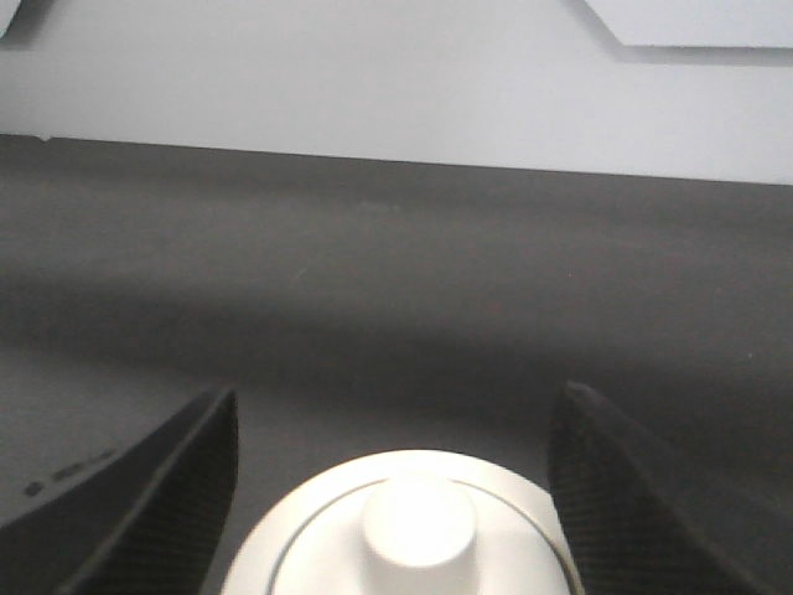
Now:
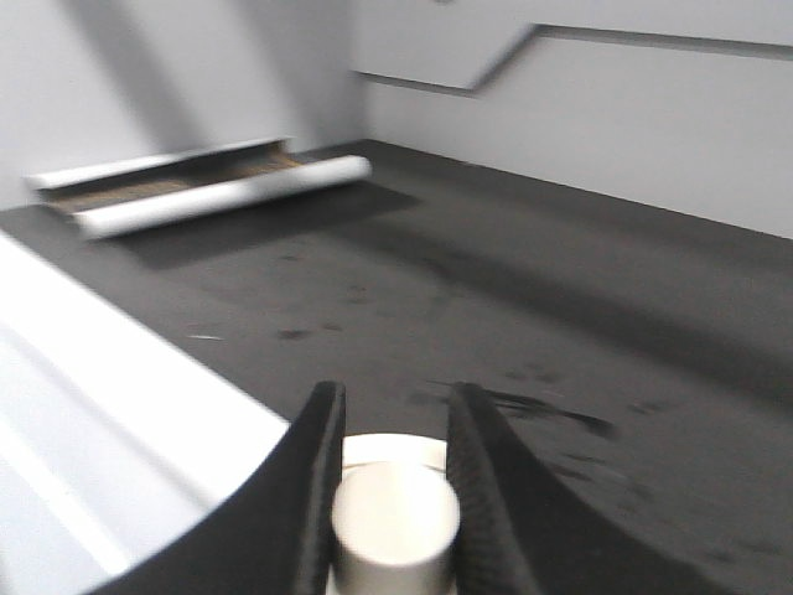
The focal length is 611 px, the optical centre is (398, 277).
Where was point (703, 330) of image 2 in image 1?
[260, 300]
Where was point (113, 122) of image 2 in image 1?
out of view
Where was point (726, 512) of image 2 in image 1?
out of view
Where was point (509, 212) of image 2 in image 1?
[74, 190]
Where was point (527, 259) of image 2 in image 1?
[52, 252]
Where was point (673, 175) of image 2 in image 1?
[278, 110]
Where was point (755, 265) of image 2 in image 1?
[364, 200]
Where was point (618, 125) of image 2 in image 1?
[201, 58]
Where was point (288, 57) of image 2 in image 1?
out of view
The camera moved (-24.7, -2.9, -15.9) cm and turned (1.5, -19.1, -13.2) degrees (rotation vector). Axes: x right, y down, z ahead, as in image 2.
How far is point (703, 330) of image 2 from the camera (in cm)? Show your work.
In image 1: (260, 300)
Lens distortion: small
Corrected for the turn = (260, 300) rotated by (-1.5, 19.1, 13.2) degrees = (461, 307)
Shift in x = 461 − 703 = -242 px
Pixels from centre = 461 − 398 = 63 px
Depth = (focal length × move right − pixels from centre × move ahead) ÷ shift = (611 × (-24.7) − 63 × (-15.9)) ÷ (-242) = (-15091.7 − (-1001.7)) ÷ (-242) = -14090 ÷ (-242) = 58.2 cm
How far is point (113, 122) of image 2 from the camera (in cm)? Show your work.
In image 1: out of view, so can't triangulate
Depth ≈ 85.4 cm
